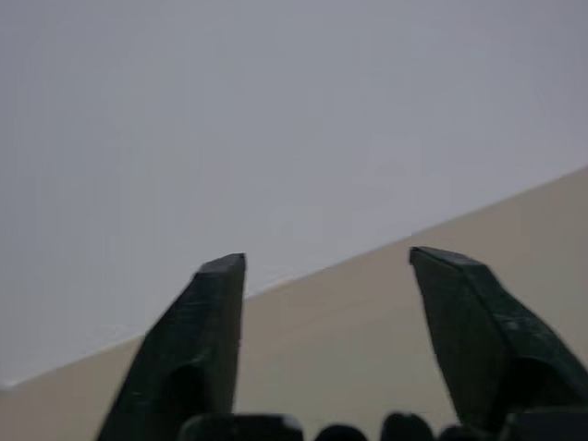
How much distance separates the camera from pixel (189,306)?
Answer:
70 millimetres.
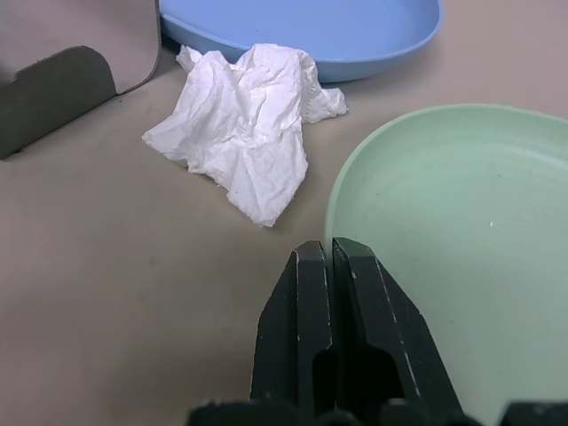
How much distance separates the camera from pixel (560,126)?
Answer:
148 millimetres.
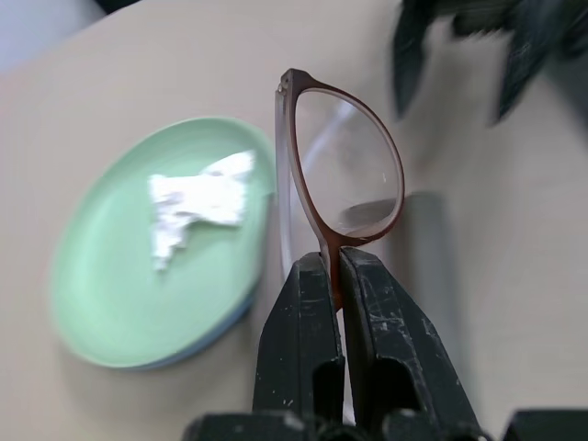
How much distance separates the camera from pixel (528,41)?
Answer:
155 millimetres.
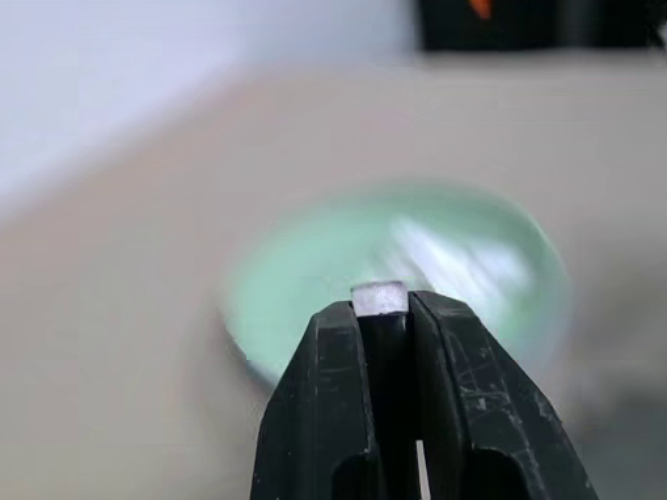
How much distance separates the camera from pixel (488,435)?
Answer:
61 millimetres.
